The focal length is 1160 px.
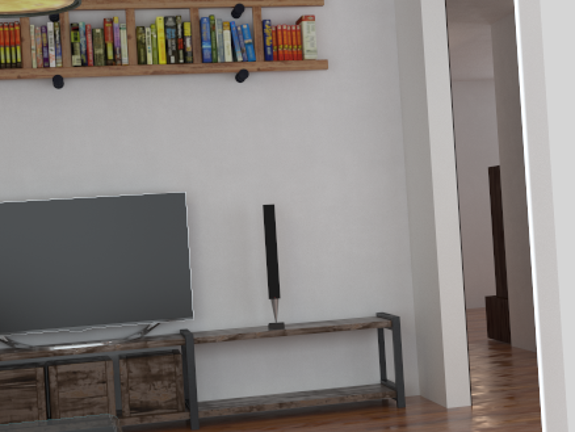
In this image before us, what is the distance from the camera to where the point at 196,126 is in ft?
21.8

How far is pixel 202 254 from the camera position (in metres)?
6.65

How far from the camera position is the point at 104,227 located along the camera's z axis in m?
6.37

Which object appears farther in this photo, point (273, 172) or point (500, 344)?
point (500, 344)

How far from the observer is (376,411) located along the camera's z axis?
638 centimetres

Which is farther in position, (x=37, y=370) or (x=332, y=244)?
(x=332, y=244)

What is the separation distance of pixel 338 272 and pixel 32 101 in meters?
1.96

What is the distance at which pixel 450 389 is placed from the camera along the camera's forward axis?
6.32 metres

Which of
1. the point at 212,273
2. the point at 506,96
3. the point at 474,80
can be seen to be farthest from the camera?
the point at 474,80

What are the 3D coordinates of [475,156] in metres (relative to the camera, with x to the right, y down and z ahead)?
(2.08, -0.65, 12.75)

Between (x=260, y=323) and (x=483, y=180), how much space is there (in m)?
6.57

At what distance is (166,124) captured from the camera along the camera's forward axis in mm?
6625

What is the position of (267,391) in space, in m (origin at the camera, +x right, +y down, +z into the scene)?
(-0.11, 1.01, 6.70)

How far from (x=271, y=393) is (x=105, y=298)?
1102mm

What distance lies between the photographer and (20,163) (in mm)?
6489

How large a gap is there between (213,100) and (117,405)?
1786 millimetres

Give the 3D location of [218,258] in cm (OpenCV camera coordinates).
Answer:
(-39, 24, 666)

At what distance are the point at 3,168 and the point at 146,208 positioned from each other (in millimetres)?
809

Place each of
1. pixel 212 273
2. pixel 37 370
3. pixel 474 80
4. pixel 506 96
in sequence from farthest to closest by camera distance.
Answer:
pixel 474 80 → pixel 506 96 → pixel 212 273 → pixel 37 370

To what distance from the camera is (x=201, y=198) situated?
262 inches

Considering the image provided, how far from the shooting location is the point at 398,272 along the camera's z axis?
22.4ft

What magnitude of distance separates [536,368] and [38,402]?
3267mm
